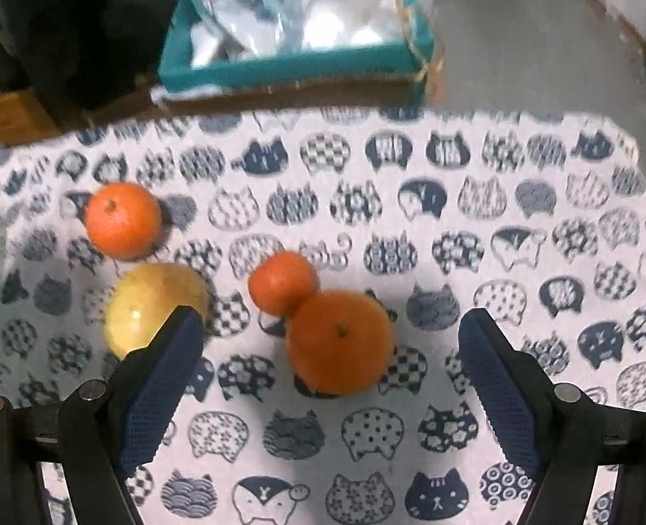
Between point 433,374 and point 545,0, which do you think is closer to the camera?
point 433,374

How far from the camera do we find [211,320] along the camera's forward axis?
27.1 cm

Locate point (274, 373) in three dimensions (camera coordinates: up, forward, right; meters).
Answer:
(-0.077, 0.257, -0.033)

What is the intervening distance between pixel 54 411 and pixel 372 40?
0.478 m

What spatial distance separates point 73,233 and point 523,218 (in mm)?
383

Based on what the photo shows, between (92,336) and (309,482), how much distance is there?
192 mm

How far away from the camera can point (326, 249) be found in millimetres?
290

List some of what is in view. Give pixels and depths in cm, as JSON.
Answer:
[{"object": "tangerine", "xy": [281, 282], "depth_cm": 24.3}]

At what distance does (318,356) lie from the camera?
0.705 feet

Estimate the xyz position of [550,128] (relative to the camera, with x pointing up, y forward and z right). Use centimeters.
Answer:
(11.6, 29.3, 20.9)

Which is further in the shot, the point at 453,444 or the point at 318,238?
the point at 318,238

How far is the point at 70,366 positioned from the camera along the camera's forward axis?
0.249m

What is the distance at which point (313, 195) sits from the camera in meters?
0.302

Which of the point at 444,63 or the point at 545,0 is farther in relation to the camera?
the point at 545,0

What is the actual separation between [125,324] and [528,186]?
317 millimetres

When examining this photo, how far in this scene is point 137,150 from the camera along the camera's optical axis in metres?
0.318

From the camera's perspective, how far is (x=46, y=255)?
272 millimetres

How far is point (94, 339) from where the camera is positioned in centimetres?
26.0
